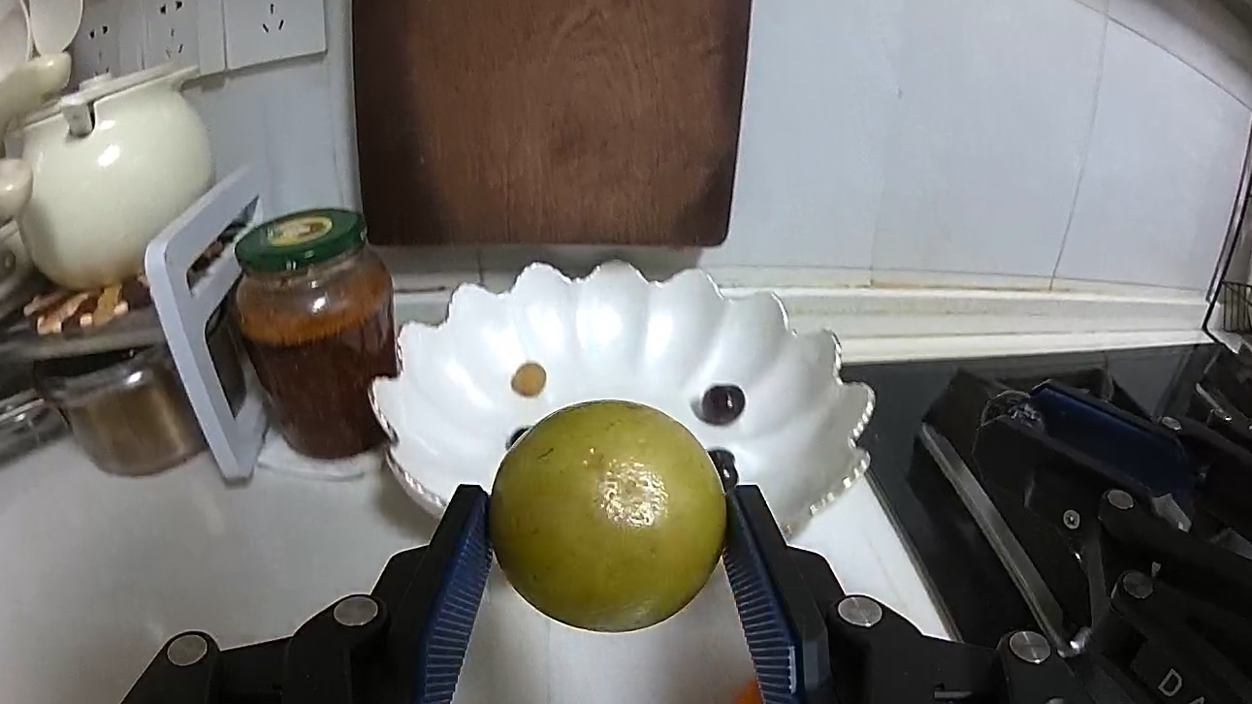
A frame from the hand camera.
Operator: Stretching a string straight from the camera to each, which of the green lid or the large green-yellow citrus fruit at (607, 515) needs more string?
Robot: the green lid
Operator: Compared with the large green-yellow citrus fruit at (607, 515), which side edge of the frame is the cream teapot closer to, right or left?
Robot: left
Operator: Which of the cream teapot or the large green-yellow citrus fruit at (607, 515) could the wrist camera touch with a shorter straight move?
Robot: the large green-yellow citrus fruit
Operator: With pixel rows counted downward from the top edge, which has the smaller row number, the large green-yellow citrus fruit at (607, 515) or the green lid?
Robot: the green lid
Operator: Would pushing the green lid away from the large green-yellow citrus fruit at (607, 515) send it rightward in this image?
Robot: no
Operator: If this photo were rotated 180 degrees, would the cream teapot end up left of centre?
Robot: no
